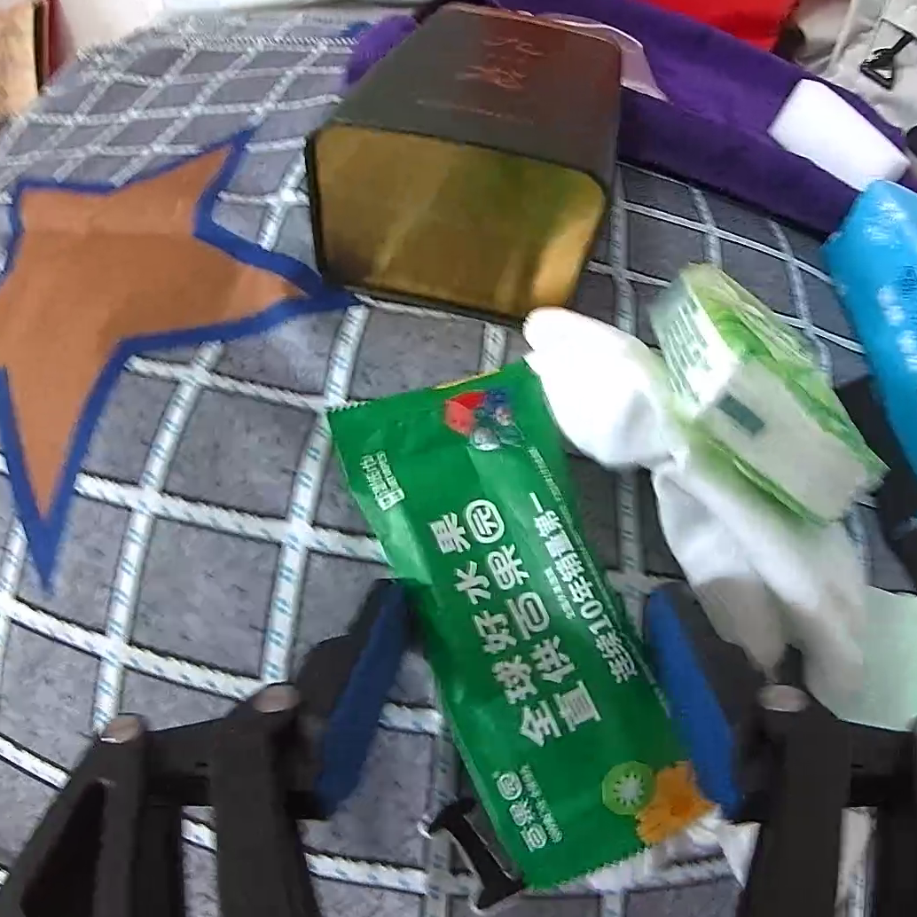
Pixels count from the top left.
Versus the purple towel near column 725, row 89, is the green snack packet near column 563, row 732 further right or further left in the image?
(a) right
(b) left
(b) left
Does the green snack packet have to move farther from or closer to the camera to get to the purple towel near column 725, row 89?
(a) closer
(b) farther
(b) farther
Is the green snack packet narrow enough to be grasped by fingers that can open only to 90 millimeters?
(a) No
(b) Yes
(b) Yes
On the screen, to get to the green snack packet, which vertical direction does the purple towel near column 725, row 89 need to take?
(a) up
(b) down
(b) down
